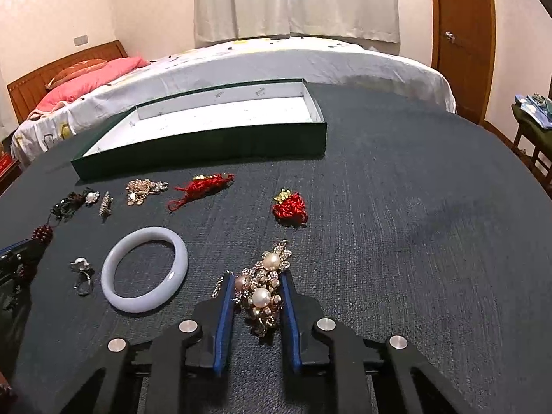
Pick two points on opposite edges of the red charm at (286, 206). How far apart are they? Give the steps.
Physical span ≈ 2.3 cm
Edge pixels: (275, 204), (306, 211)
Span in the image = √((306 - 275)² + (211 - 204)²) = 32 px
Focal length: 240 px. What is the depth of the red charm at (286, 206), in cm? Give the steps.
Depth = focal length · physical span / span in the image = 240 · 2.3 / 32 = 17.2 cm
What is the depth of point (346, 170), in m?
0.206
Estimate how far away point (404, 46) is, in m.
1.288
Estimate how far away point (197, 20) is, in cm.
140.7
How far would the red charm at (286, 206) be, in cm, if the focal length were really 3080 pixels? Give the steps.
Depth = focal length · physical span / span in the image = 3080 · 2.3 / 32 = 221.4 cm
